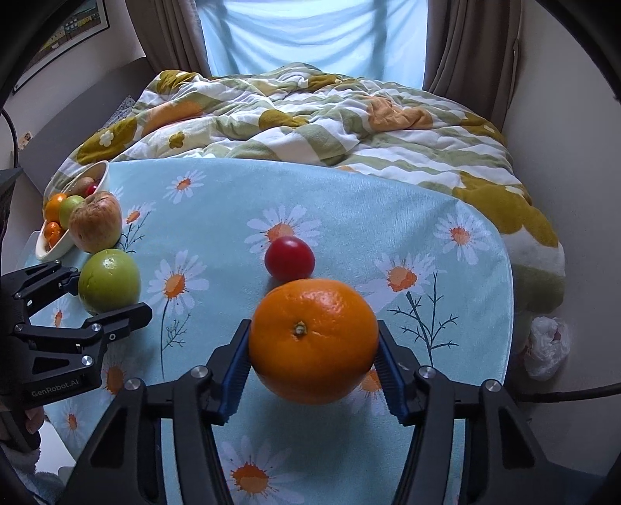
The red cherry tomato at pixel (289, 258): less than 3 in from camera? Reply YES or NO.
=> NO.
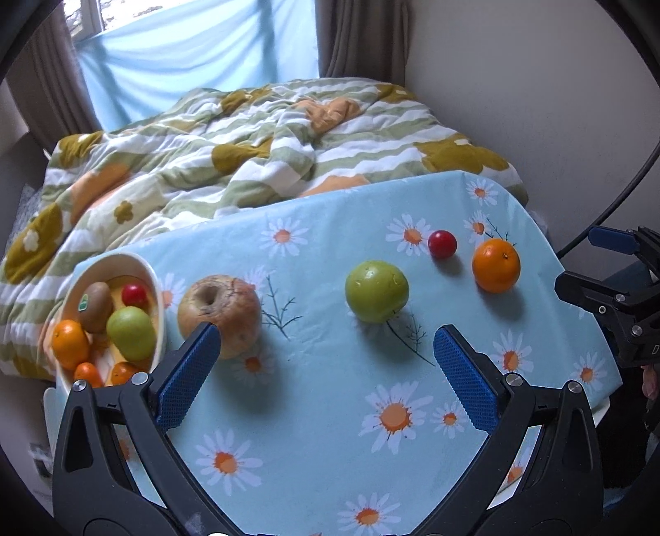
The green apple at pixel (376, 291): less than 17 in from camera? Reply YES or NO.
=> YES.
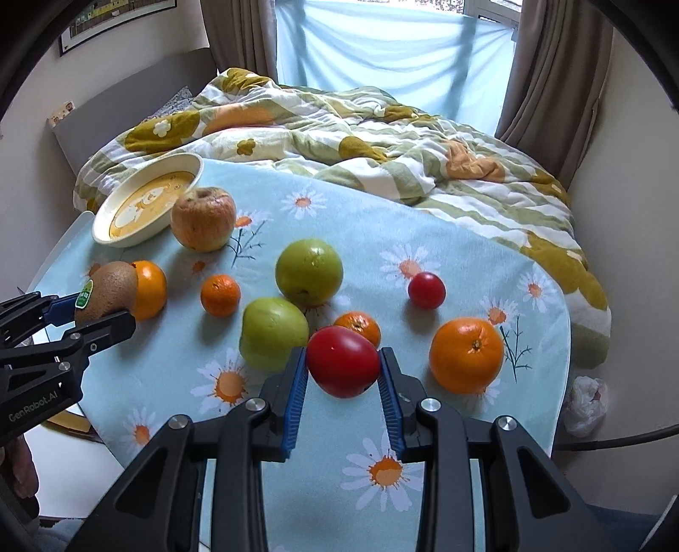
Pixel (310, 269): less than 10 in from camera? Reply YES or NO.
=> YES.
